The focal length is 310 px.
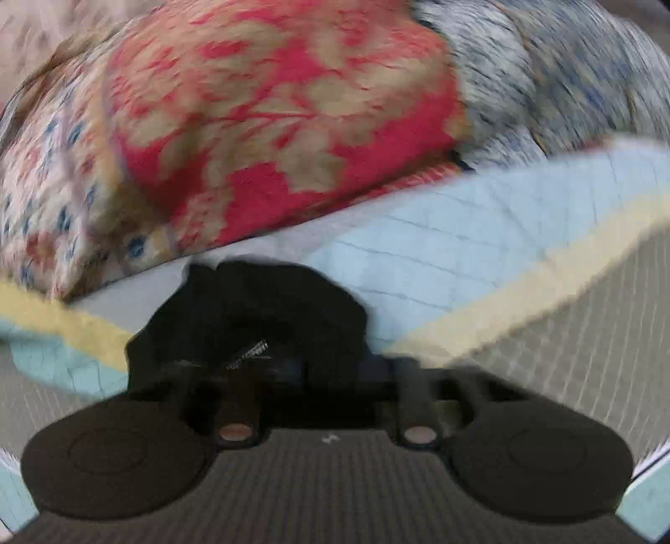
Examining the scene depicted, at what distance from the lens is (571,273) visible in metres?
0.111

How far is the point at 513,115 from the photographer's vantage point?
0.536 ft

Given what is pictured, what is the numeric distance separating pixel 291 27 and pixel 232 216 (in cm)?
10.8

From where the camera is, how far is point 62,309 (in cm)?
14.9

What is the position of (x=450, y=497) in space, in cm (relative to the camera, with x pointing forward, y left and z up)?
(3.6, -1.9, -3.7)

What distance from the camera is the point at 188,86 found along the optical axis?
0.130 meters

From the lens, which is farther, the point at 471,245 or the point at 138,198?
the point at 138,198

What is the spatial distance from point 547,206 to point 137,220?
0.224 meters

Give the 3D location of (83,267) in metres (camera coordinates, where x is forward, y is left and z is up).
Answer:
(0.152, 0.153, -0.001)

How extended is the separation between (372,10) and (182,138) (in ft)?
0.414

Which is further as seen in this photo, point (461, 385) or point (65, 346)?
point (65, 346)

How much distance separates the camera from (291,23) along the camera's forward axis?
0.414 ft

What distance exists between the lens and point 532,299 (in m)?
0.110

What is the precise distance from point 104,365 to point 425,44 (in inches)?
9.80

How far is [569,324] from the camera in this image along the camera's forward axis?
0.103 m

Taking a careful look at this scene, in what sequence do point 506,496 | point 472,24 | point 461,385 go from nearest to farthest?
point 506,496 < point 461,385 < point 472,24

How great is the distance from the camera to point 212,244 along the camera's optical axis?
15.9 centimetres

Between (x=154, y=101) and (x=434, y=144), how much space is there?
0.507 feet

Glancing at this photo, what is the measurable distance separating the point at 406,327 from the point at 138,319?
0.131 metres

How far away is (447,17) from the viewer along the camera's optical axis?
5.17 inches

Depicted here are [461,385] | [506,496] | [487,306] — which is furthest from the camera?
[487,306]

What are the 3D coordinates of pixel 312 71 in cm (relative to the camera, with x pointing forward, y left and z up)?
(13.9, 0.8, 10.0)

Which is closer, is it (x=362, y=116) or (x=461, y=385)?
(x=461, y=385)
